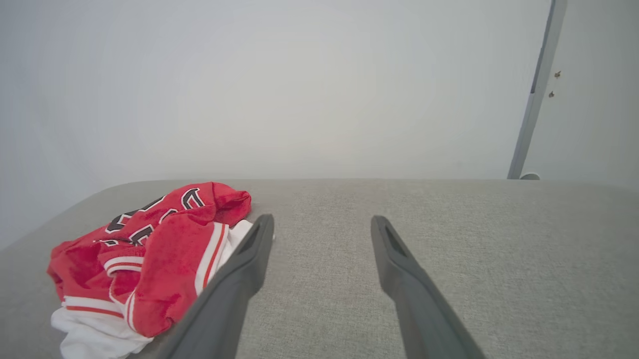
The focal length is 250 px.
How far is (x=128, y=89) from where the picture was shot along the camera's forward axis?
611mm

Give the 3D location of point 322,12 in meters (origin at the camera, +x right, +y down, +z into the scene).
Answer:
(0.007, -0.307, 0.456)

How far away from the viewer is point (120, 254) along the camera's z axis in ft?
0.786

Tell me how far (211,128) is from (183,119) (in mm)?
76

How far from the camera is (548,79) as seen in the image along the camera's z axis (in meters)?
0.486

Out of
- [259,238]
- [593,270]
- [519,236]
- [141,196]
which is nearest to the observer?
[259,238]

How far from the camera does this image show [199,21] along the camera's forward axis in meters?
0.501

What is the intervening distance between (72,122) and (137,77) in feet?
1.061

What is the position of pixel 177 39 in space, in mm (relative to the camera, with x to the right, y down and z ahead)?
(-302, -299, 526)

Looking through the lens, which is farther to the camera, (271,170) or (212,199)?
(271,170)

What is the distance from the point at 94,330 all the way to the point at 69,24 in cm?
72.2

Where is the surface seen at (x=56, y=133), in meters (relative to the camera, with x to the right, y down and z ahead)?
(-0.817, -0.140, 0.740)

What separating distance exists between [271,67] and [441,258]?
0.469m

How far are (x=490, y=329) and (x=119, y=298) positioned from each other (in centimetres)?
30.6

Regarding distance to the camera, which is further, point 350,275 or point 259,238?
point 350,275

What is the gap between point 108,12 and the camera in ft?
1.711

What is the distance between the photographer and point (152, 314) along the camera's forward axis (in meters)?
0.190

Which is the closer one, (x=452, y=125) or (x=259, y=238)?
(x=259, y=238)

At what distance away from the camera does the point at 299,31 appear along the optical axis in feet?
1.569

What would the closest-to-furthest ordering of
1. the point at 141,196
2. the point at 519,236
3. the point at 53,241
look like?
the point at 519,236 → the point at 53,241 → the point at 141,196

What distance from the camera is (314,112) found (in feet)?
1.802

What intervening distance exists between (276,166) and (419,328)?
591 millimetres

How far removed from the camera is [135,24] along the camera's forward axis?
52.5 centimetres
